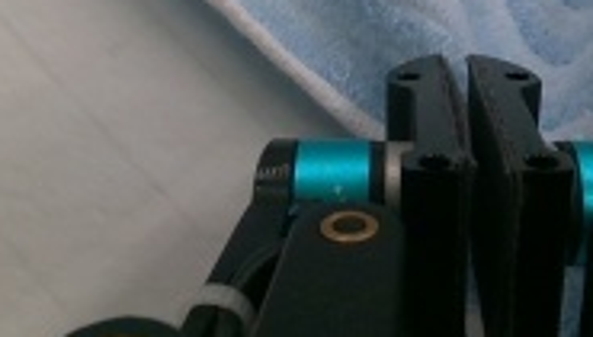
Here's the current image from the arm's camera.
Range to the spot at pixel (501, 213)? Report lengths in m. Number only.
0.075
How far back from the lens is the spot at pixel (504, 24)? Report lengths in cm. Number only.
11.9
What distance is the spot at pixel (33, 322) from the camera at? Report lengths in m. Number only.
0.099
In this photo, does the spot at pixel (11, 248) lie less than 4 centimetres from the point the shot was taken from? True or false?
False.
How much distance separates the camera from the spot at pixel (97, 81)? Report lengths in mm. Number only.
115
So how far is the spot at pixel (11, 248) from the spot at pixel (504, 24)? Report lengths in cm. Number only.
8.5
